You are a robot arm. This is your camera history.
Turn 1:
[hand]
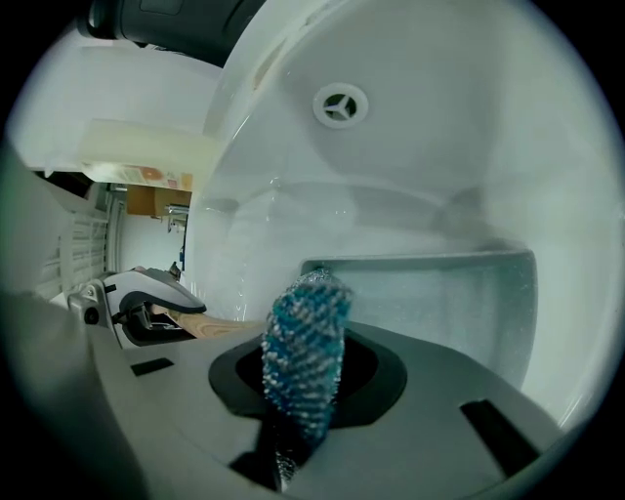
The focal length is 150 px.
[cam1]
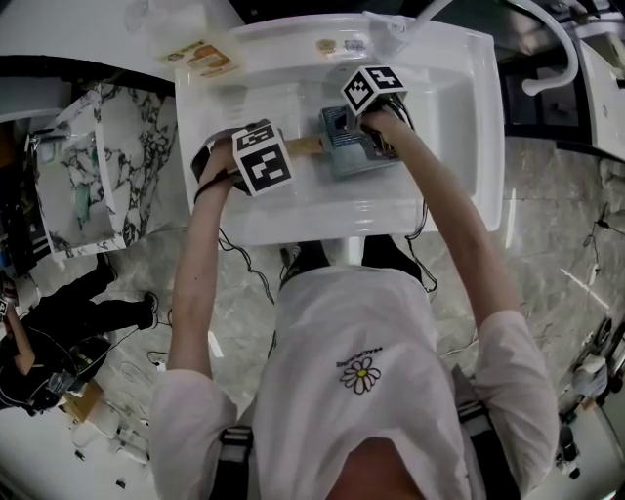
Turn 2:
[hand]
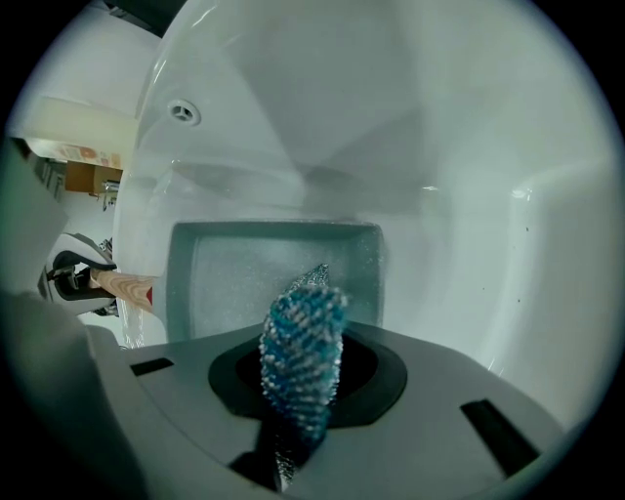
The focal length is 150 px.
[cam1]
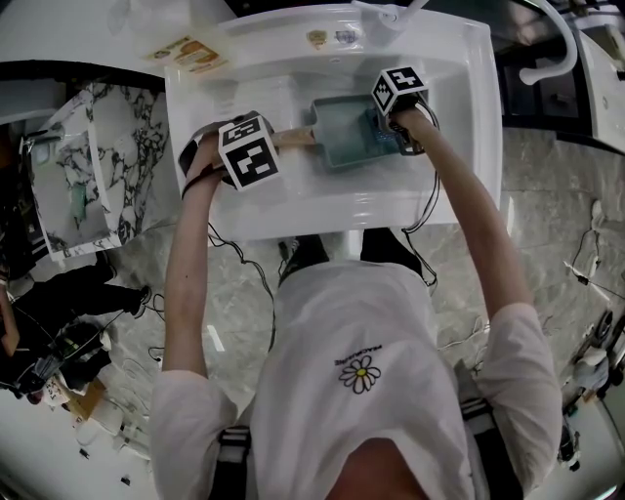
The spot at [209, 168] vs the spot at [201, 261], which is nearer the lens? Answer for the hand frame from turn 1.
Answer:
The spot at [209, 168]
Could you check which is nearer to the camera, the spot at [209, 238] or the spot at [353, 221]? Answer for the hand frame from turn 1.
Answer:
The spot at [353, 221]
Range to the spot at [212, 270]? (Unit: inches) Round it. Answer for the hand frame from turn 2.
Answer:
About 6 inches
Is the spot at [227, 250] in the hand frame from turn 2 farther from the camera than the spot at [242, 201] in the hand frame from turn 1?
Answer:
No
